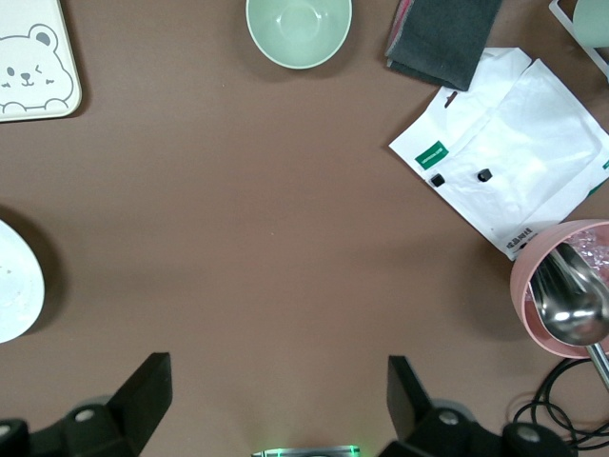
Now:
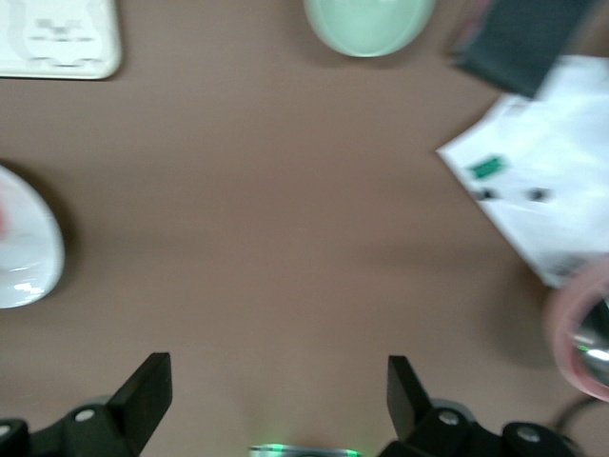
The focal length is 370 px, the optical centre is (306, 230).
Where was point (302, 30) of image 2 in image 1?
[248, 52]
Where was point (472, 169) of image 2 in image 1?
[422, 160]
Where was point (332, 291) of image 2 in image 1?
[309, 290]
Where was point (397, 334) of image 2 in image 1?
[376, 324]
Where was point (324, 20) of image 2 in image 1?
[266, 40]
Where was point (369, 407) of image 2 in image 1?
[361, 399]
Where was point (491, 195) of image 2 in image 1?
[442, 181]
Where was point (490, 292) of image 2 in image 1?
[457, 272]
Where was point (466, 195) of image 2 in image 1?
[420, 184]
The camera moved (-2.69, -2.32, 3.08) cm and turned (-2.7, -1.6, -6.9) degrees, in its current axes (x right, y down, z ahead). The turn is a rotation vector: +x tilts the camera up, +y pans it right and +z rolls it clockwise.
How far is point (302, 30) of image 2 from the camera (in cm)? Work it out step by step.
Same point in image 1: (248, 52)
Lens distortion: small
Corrected for the turn = (248, 52) rotated by (2.7, 1.6, 6.9) degrees = (281, 25)
Parallax in x = 281 - 302 = -21 px
Pixels from centre = 281 - 306 = -25 px
Depth = (focal length * move right - pixels from centre * move ahead) / parallax = (370 * (-2.69) - (-25) * 3.08) / (-21) = (-995.3 - (-77)) / (-21) = -918.3 / (-21) = 43.7 cm
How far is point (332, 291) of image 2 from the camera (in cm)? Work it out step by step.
Same point in image 1: (309, 290)
Lens distortion: small
Corrected for the turn = (309, 290) rotated by (2.7, 1.6, 6.9) degrees = (313, 273)
Parallax in x = 313 - 332 = -19 px
Pixels from centre = 313 - 306 = 7 px
Depth = (focal length * move right - pixels from centre * move ahead) / parallax = (370 * (-2.69) - 7 * 3.08) / (-19) = (-995.3 - 21.56) / (-19) = -1016.86 / (-19) = 53.5 cm
